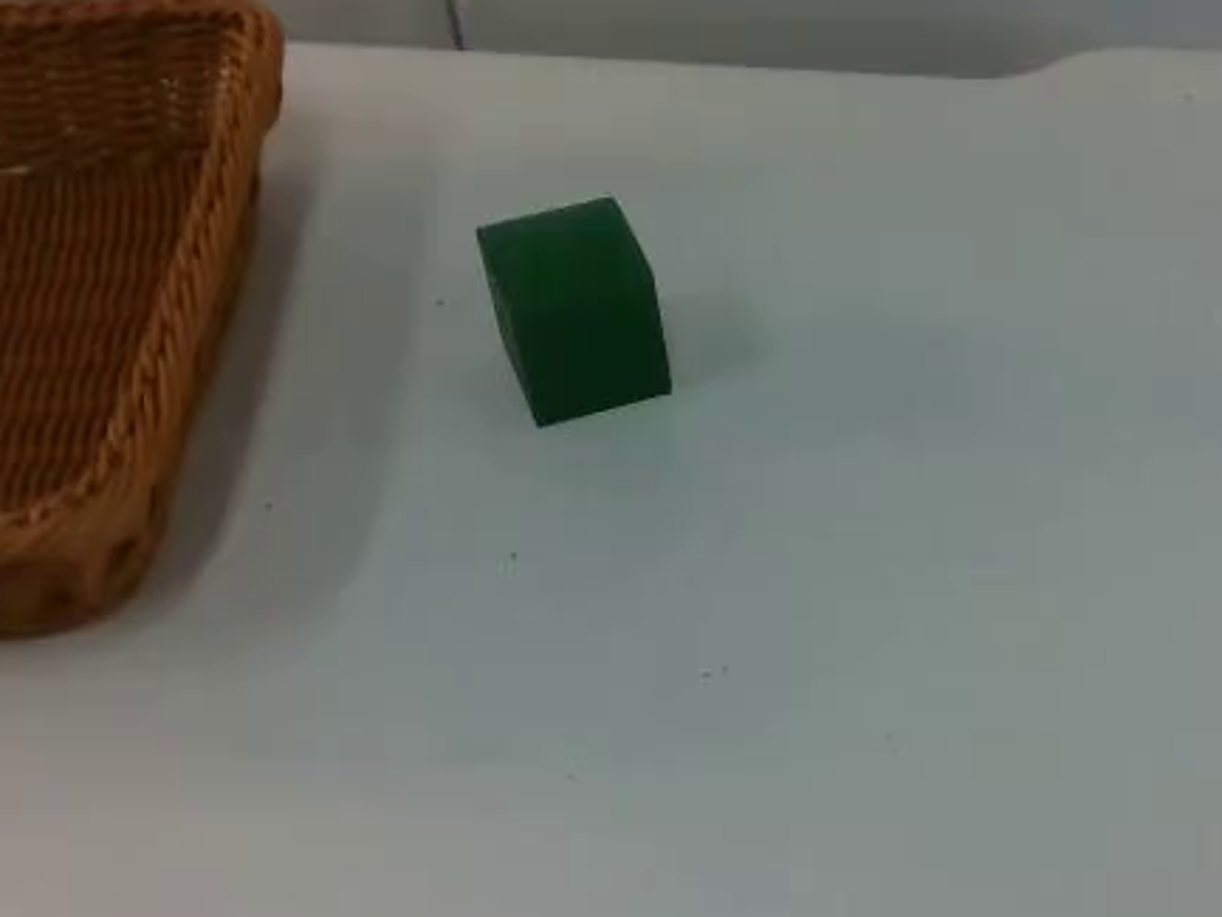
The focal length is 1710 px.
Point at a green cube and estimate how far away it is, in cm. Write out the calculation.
Location: (568, 275)
Opposite edges: (554, 209), (601, 410)
Size in the image = sqrt((601 - 554)^2 + (410 - 209)^2) = 206 px
Actual size: about 6.8 cm
Depth = focal length * actual size / size in the image = 1710 * 6.8 / 206 = 56.4 cm
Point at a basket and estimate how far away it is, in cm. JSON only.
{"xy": [105, 119], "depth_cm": 67.4}
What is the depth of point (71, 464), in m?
0.571
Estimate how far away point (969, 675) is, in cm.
51.1
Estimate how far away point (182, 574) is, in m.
0.552
